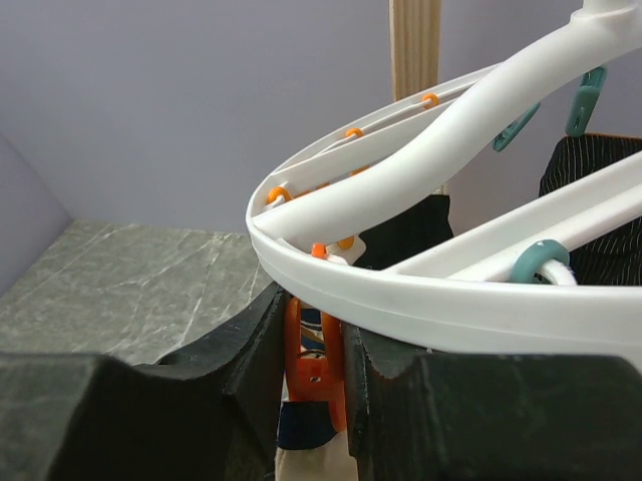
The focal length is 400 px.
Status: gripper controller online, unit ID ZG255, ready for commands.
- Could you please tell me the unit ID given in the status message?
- The unit ID is ZG255.
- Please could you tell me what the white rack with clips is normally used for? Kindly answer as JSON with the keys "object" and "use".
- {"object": "white clip hanger", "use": "hanging laundry up to dry"}
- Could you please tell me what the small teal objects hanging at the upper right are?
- Plastic clothes pegs
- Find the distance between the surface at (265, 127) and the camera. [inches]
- 25.0 in
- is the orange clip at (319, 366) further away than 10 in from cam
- No
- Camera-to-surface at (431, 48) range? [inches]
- 15.6 in
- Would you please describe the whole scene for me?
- A white plastic hanging rack with orange and teal clips fills much of the view, and some dark fabric hangs around it. Two dark gripper fingers are at the bottom, on either side of an orange clip. Behind them are a plain pale wall and a grey, marble-patterned surface.
